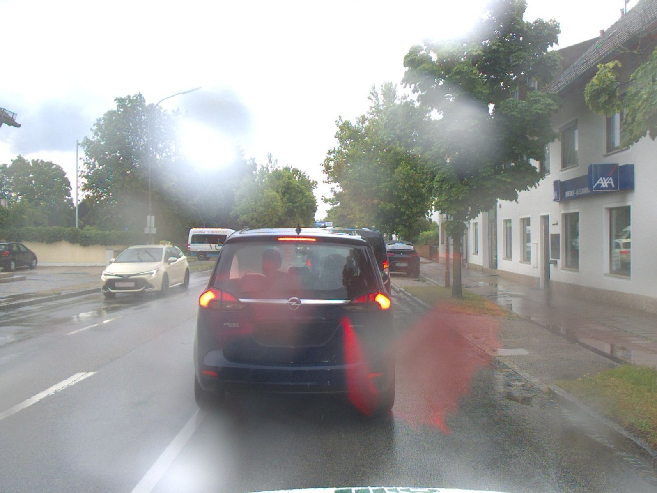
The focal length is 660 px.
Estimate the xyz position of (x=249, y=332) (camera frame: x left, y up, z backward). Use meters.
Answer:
(0.64, -0.66, -5.38)

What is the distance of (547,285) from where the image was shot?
22.5 metres

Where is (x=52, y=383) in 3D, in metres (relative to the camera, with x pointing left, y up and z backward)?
(2.98, -1.41, -7.27)

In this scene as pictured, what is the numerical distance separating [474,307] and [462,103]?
456cm

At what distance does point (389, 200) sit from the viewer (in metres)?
42.9

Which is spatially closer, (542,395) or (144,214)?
(542,395)

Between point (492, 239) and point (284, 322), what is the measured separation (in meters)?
28.6

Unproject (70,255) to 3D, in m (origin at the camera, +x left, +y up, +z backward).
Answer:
(14.89, -0.50, -38.78)

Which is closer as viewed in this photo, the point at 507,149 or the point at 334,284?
the point at 334,284

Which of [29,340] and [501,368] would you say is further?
[29,340]

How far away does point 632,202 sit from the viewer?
15043 millimetres

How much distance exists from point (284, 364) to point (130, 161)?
42.5m

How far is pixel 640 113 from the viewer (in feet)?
17.0

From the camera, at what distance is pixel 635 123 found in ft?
17.8

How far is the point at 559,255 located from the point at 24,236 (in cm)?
3060

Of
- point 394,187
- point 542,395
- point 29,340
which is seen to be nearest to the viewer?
point 542,395

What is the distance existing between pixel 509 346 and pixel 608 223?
26.2 feet

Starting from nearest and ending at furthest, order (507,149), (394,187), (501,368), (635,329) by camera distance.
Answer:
(501,368) → (635,329) → (507,149) → (394,187)

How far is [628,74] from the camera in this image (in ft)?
19.0

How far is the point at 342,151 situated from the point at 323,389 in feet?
143

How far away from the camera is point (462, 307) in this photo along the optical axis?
1529 cm

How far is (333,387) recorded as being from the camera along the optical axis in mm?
5295

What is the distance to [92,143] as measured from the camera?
4659cm
